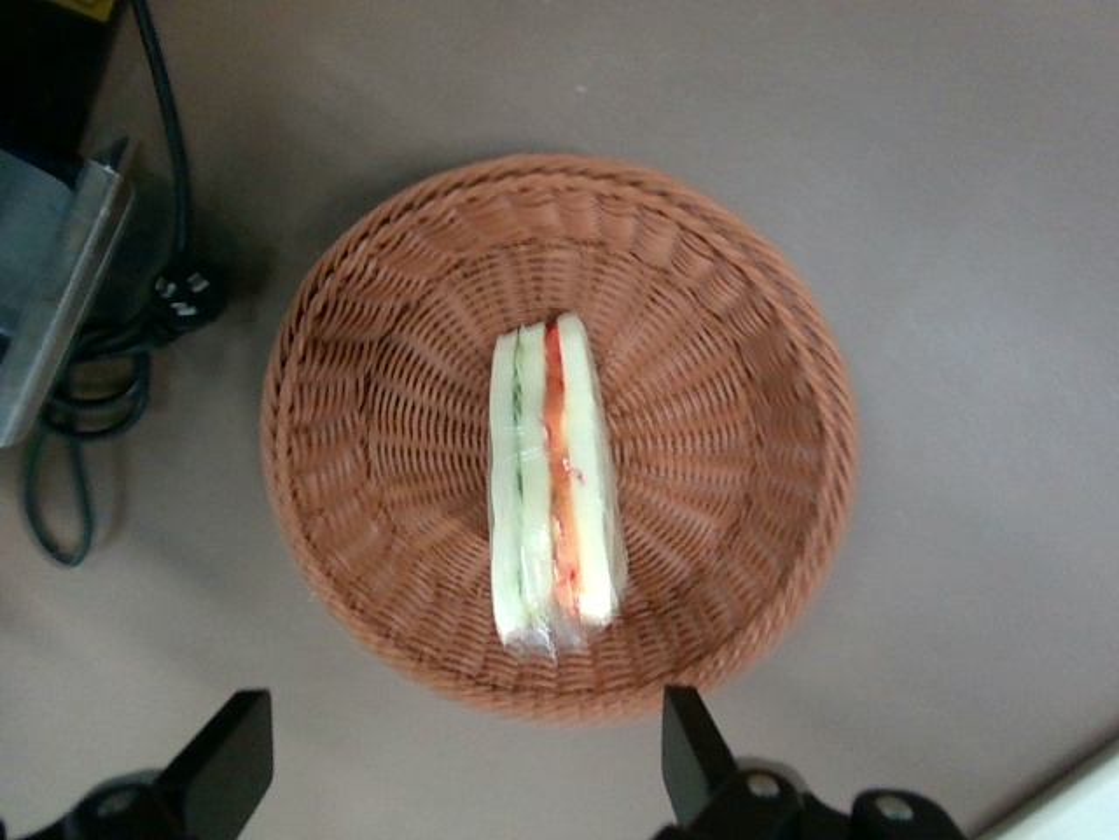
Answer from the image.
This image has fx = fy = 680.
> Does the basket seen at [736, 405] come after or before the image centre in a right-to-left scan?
Before.
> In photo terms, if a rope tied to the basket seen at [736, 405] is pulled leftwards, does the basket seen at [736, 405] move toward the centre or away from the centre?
Toward the centre.
